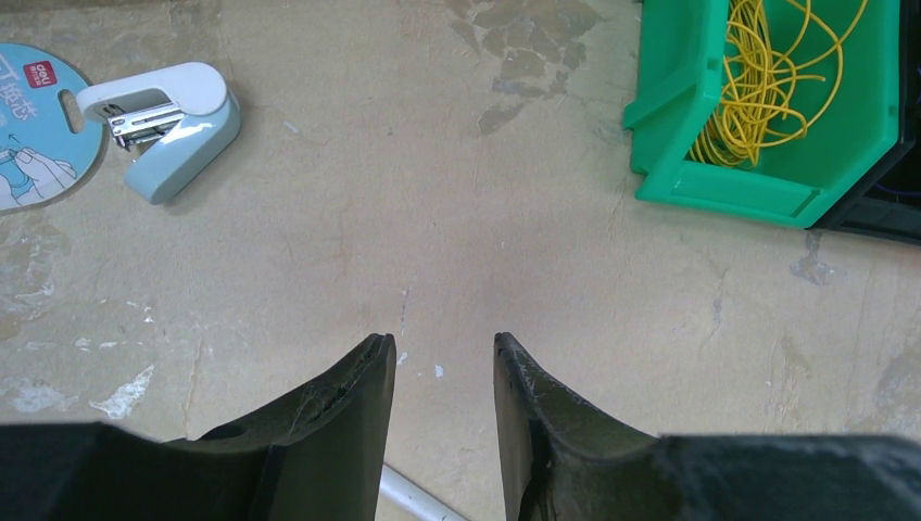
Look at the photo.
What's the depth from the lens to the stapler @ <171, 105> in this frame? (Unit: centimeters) 22.1
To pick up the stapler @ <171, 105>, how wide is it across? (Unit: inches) 2.3
